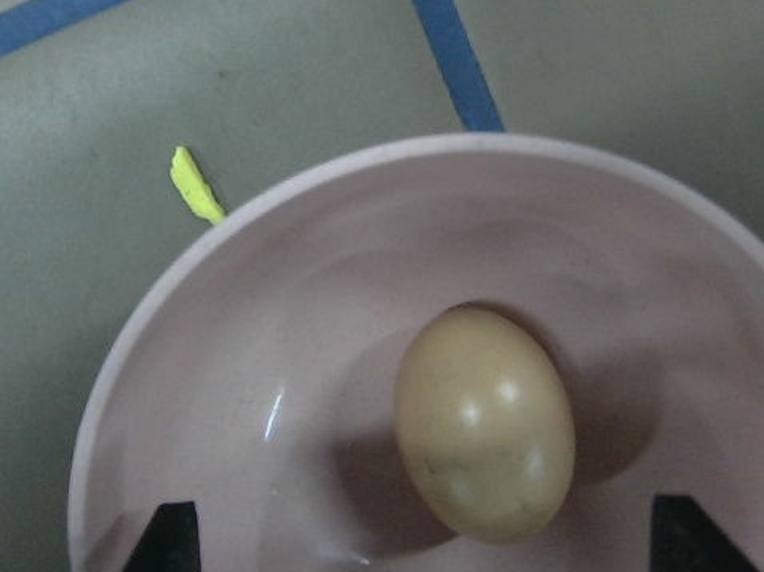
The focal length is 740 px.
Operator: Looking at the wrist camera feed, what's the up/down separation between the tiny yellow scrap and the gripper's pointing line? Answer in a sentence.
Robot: The tiny yellow scrap is 2.9 inches up.
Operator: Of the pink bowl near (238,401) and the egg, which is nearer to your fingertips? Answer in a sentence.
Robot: That's the egg.
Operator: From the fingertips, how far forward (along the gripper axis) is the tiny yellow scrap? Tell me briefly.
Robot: 1.7 inches forward.
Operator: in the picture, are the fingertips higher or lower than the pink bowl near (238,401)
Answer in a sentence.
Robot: The fingertips are lower in the picture.
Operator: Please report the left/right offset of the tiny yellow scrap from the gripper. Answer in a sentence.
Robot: I'd say 2.3 inches to the left.
